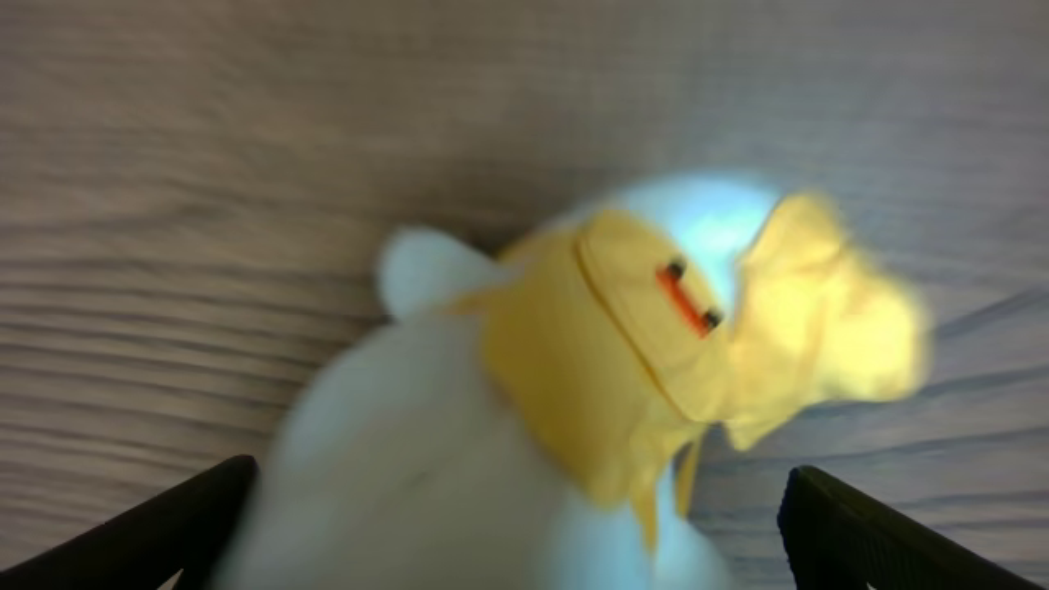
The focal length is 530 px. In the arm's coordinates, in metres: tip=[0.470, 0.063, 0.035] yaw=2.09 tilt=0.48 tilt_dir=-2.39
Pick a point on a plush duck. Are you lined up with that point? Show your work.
Plush duck: pixel (690, 310)
Spot straight below the gripper: (521, 484)
Error right in the image ≈ 0.028 m
Error up in the image ≈ 0.031 m
Image right, in the arm's axes = (cos(yaw), sin(yaw)) = (cos(2.09), sin(2.09)) = (-0.496, 0.868)
Image up, in the arm's axes = (-sin(yaw), cos(yaw)) = (-0.868, -0.496)
Move = error right * image right + error up * image up = 0.028 * (-0.496, 0.868) + 0.031 * (-0.868, -0.496) = (-0.041, 0.009) m
Goal = tip + move = (0.470, 0.063) + (-0.041, 0.009) = (0.429, 0.072) m
Length of the move = sqrt((-0.041)^2 + 0.009^2) = 0.042 m
Lined up (within 0.02 m)? 0.042 >= 0.02, so no
